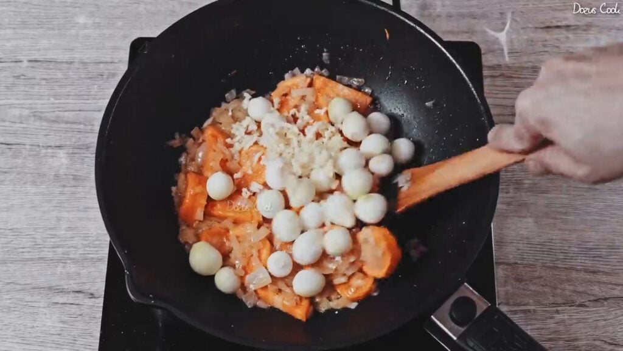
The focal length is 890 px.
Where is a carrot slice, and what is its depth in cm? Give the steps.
Location: (234, 209)
Edges: (205, 206), (259, 212)
Size in pixels = sqrt((259 - 205)**2 + (212 - 206)**2) = 54 px
True size ~ 4.2 cm
Depth = focal length * true size / size in pixels = 890 * 4.2 / 54 = 69.2 cm
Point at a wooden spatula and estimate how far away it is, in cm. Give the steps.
Location: (451, 173)
Edges: (398, 194), (525, 155)
Size in pixels = sqrt((525 - 398)**2 + (194 - 155)**2) = 133 px
True size ~ 9.6 cm
Depth = focal length * true size / size in pixels = 890 * 9.6 / 133 = 64.2 cm
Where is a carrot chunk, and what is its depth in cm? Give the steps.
Location: (291, 310)
Edges: (255, 292), (311, 314)
Size in pixels = sqrt((311 - 255)**2 + (314 - 292)**2) = 60 px
True size ~ 4.4 cm
Depth = focal length * true size / size in pixels = 890 * 4.4 / 60 = 65.3 cm
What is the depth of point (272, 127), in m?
0.704
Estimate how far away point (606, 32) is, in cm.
78.9
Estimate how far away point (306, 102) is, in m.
0.730
